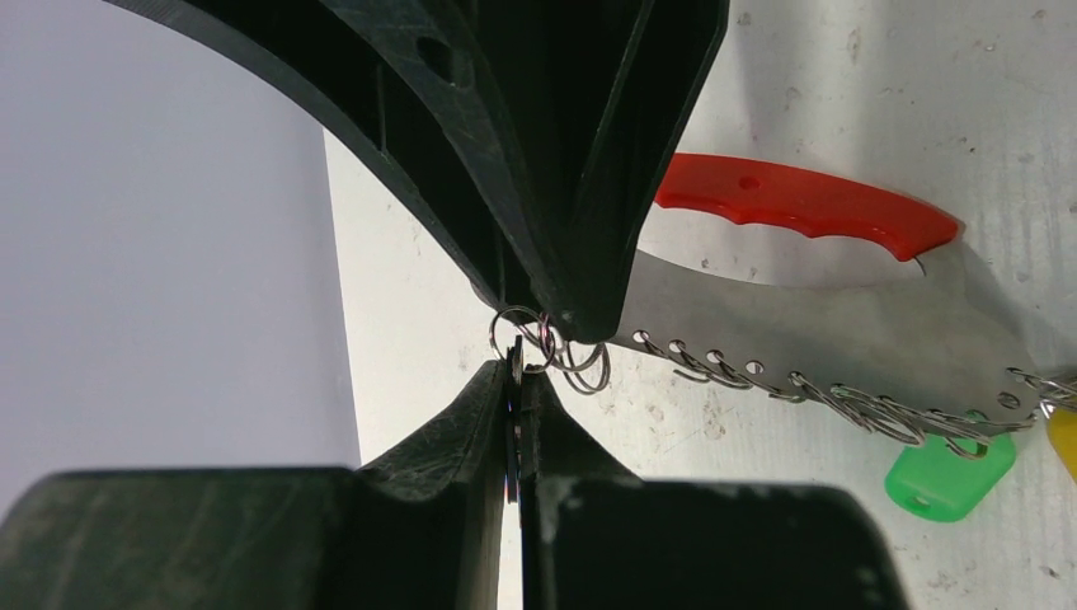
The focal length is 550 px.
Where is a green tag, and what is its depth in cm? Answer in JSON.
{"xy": [940, 483], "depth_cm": 16.4}
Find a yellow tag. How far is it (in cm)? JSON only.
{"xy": [1063, 418], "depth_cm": 14.4}
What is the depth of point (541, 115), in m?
0.099
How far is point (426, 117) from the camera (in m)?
0.118
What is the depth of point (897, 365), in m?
0.151
